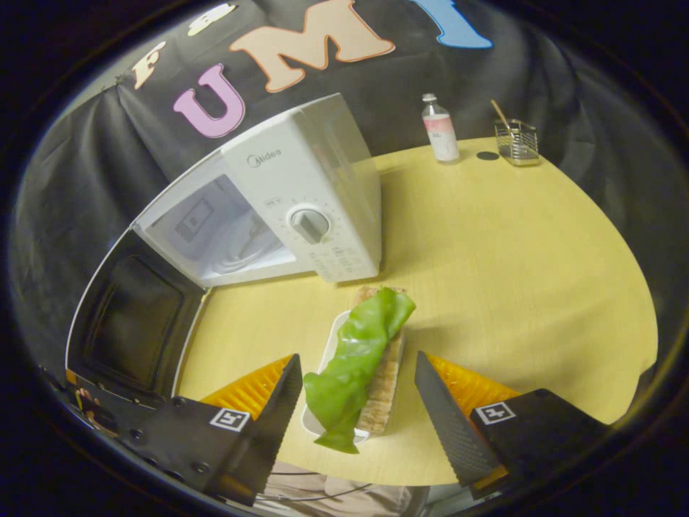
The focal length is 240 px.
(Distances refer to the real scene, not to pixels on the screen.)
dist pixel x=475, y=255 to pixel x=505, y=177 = 9.7 inches
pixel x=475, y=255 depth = 10.6 inches
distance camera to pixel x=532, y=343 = 6.3 inches
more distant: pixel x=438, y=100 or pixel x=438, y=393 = Pixel x=438, y=100
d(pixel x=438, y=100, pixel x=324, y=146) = 19.1 inches
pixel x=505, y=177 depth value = 13.8 inches
